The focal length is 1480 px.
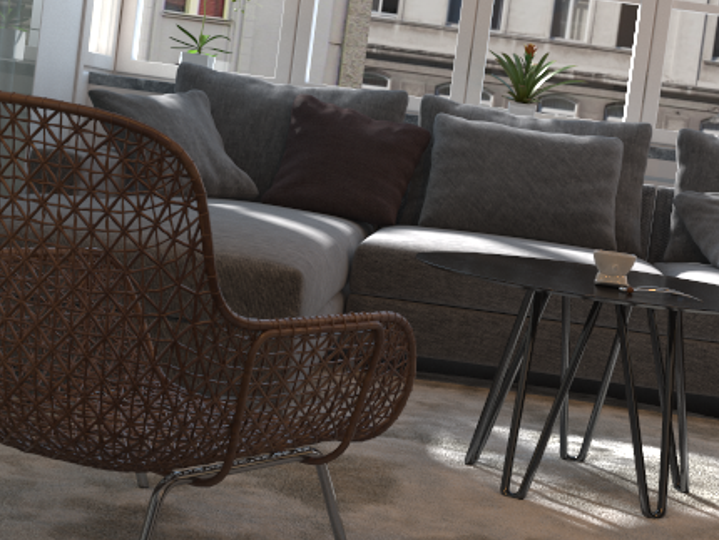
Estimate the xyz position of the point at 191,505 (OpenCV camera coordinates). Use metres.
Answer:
(-0.30, 0.43, 2.74)

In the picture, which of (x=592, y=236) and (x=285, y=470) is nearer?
(x=285, y=470)

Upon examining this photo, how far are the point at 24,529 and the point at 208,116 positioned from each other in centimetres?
276

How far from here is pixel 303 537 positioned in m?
2.61

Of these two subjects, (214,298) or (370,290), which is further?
(370,290)

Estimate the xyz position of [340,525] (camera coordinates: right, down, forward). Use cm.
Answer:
(-3, 43, 251)

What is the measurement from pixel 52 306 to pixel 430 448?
154cm

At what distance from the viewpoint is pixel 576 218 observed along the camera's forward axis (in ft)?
15.9

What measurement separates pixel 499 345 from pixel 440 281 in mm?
250

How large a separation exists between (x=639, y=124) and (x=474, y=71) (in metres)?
0.83

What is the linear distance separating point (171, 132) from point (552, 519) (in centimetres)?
232

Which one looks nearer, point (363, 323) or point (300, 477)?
point (363, 323)

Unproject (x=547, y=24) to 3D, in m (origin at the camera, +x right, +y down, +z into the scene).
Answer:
(7.68, -10.03, 59.77)

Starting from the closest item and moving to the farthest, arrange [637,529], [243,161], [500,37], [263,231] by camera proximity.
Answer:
[637,529], [263,231], [243,161], [500,37]

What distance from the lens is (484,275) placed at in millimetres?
2968

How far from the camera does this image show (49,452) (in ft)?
7.14

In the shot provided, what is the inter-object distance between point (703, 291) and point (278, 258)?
96 centimetres

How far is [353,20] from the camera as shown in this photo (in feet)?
202

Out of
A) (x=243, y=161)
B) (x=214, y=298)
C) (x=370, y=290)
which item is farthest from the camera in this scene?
(x=243, y=161)

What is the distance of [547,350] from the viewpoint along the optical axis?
4.26 metres

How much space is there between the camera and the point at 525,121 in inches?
203

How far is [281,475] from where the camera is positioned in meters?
3.04

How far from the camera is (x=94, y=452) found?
6.98ft
